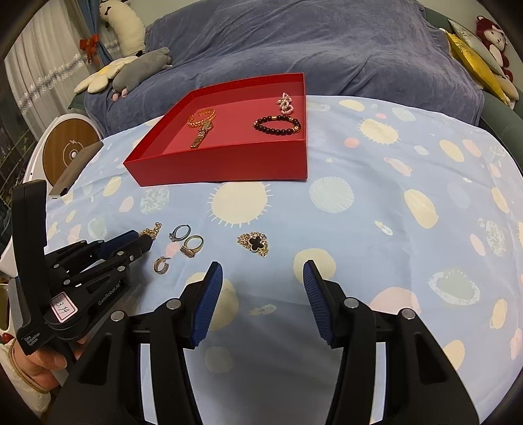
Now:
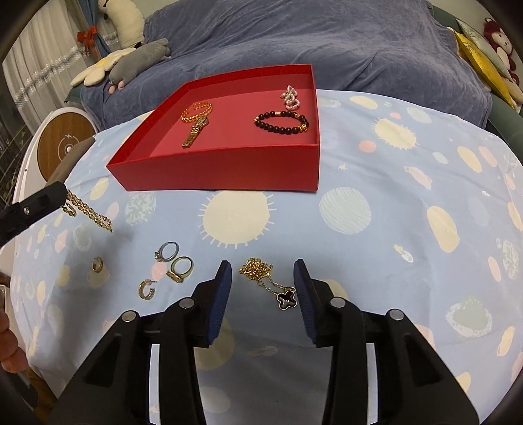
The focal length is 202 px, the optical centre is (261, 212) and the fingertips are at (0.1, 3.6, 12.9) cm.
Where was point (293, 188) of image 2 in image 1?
[286, 177]
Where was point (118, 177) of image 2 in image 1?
[133, 173]
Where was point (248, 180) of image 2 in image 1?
[249, 172]
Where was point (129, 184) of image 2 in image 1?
[143, 180]
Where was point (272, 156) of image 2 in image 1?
[268, 151]
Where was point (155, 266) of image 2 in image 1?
[169, 245]
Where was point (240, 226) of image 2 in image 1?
[243, 209]
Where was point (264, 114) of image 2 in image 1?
[262, 118]
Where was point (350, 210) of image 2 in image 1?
[335, 194]
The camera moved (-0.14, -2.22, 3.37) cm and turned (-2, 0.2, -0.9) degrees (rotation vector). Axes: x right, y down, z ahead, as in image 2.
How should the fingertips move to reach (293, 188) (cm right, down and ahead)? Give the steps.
Same point in image 1: (286, 177)
Lens distortion: small
With the camera's turn undone = (286, 177) rotated by (2, -0.2, 0.9) degrees = (286, 170)
Disparity in y = 170 - 188 = -18 px
Pixels from centre = 170 - 212 = -42 px
Depth = (focal length * move down - pixels from centre * move ahead) / disparity = (202 * (-2.22) - (-42) * 3.37) / (-18) = (-448.44 - (-141.54)) / (-18) = -306.9 / (-18) = 17.0 cm
Right of the camera = (x - centre x) * depth / focal length = (293 - 261) * 17.0 / 202 = 2.7 cm
Down from the camera = (y - centre y) * depth / focal length = (188 - 212) * 17.0 / 202 = -2.0 cm
From the fingertips = (right, down, depth) - fingertips = (2.7, -2.0, 17.0) - (0.1, 3.6, 12.9) = (2.6, -5.6, 4.1) cm
Would closing now pinch that exact spot? no
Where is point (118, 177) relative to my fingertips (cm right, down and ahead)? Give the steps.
Same point in image 1: (133, 173)
Lens distortion: too large to triangulate
Depth ≈ 20.2 cm
Right of the camera ≈ -17.8 cm
Down from the camera ≈ -4.4 cm
From the fingertips = (right, down, depth) - fingertips = (-17.8, -4.4, 20.2) - (0.1, 3.6, 12.9) = (-17.9, -8.0, 7.3) cm
Would closing now pinch that exact spot? no
